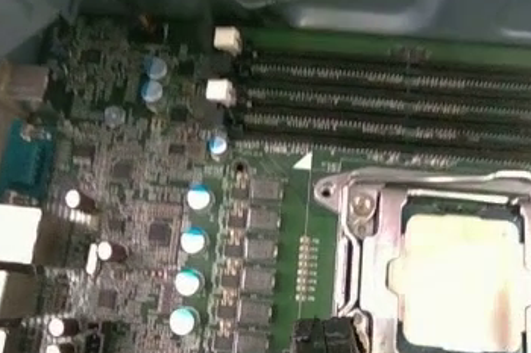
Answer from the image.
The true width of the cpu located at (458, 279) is 5 centimeters.
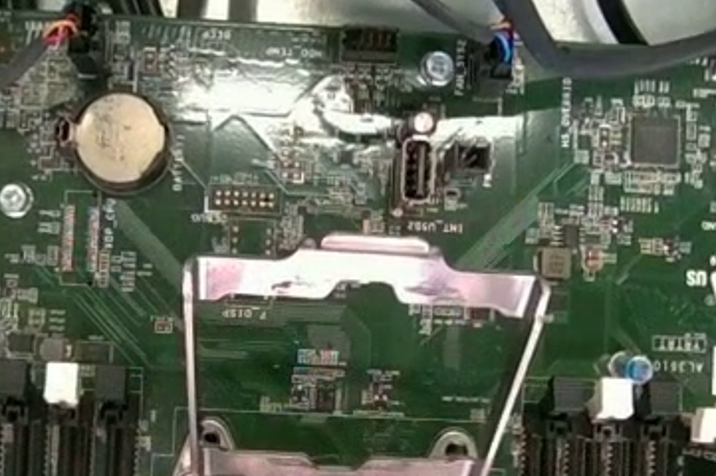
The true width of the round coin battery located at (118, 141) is 2 centimeters.
